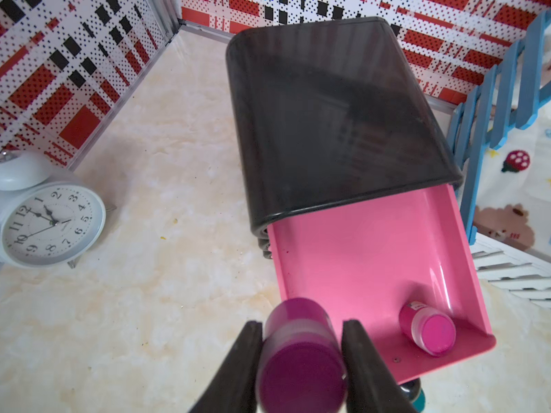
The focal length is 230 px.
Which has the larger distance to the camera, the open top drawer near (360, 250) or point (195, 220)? Given the open top drawer near (360, 250) and point (195, 220), the farther one from the lens is point (195, 220).
